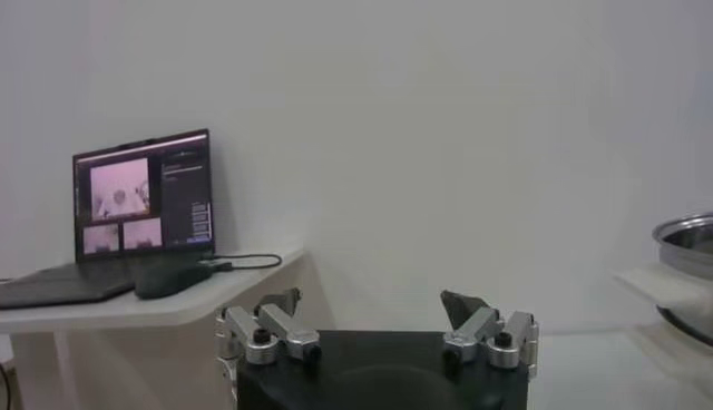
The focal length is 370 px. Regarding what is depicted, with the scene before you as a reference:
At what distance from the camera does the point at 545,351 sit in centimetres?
58.9

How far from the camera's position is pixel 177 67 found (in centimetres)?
75.2

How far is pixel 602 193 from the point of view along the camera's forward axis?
61.0 cm

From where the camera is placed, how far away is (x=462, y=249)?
66.0 centimetres

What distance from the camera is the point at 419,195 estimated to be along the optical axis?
2.197 ft

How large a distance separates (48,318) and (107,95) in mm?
549

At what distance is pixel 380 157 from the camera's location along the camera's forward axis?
2.232ft

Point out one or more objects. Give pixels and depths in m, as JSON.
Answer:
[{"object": "laptop screen", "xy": [143, 199], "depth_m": 0.746}]

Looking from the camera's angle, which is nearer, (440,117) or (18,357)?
(440,117)

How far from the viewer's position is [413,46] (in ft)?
2.16

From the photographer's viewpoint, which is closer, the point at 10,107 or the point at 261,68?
the point at 261,68

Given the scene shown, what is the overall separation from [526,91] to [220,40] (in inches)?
23.27

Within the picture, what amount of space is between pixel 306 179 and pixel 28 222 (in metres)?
0.69

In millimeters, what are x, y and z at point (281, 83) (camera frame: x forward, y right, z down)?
(710, -150, -240)

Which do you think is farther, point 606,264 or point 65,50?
point 65,50

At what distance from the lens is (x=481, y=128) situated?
643 mm

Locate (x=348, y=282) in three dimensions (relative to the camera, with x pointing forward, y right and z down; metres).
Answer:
(0.705, -0.020, 0.145)

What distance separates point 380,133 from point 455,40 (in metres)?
0.21
